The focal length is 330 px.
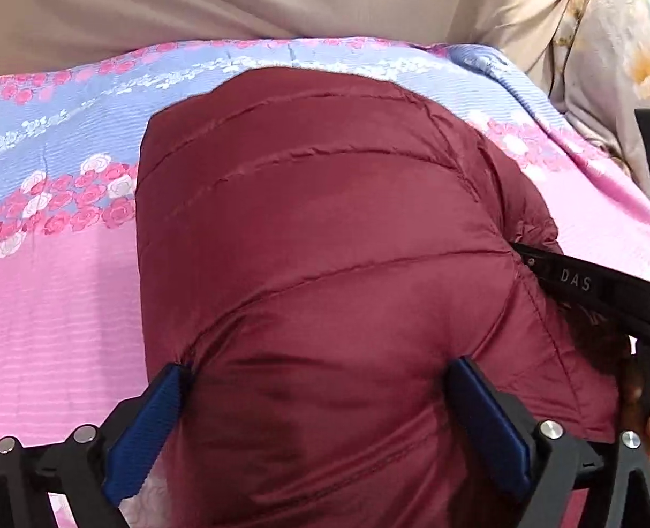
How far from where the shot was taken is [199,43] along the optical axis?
1.401 feet

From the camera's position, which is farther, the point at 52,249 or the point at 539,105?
the point at 539,105

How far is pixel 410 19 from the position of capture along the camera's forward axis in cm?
49.0

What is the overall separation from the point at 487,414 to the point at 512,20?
2.249ft

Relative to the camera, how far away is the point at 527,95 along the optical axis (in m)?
0.44

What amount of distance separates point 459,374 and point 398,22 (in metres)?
0.64

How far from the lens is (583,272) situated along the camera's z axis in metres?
0.11

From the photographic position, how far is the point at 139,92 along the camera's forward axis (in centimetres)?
33.6

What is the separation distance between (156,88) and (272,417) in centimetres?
42.6

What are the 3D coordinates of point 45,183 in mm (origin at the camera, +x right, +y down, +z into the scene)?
(-313, -93, 262)

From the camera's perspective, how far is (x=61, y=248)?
0.20 metres

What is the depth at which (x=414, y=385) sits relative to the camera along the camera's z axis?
9.7cm

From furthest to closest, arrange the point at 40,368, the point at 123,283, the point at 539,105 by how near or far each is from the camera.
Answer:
the point at 539,105, the point at 123,283, the point at 40,368

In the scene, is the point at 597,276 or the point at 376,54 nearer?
the point at 597,276

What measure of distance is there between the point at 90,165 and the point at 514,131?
56.9cm

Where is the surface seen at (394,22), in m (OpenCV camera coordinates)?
(0.136, -0.458, 0.493)

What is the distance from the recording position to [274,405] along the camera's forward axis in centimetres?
8.8
